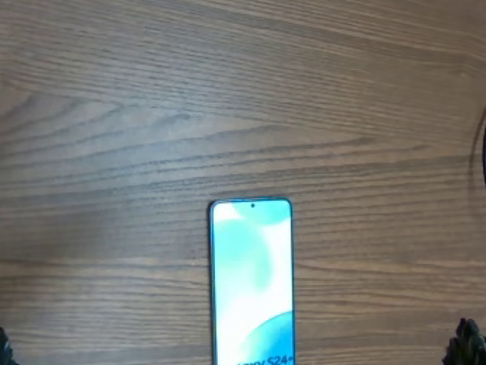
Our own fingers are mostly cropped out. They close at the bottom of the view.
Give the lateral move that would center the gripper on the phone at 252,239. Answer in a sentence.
Seen from the wrist camera, the phone at 252,239 is offset from the fingertips by 0.6in right.
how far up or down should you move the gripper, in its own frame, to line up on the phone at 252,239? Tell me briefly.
It's 5.4in down in the gripper's frame.
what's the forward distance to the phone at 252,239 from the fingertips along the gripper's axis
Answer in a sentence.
The axial distance from the jaws to the phone at 252,239 is 10.4in.
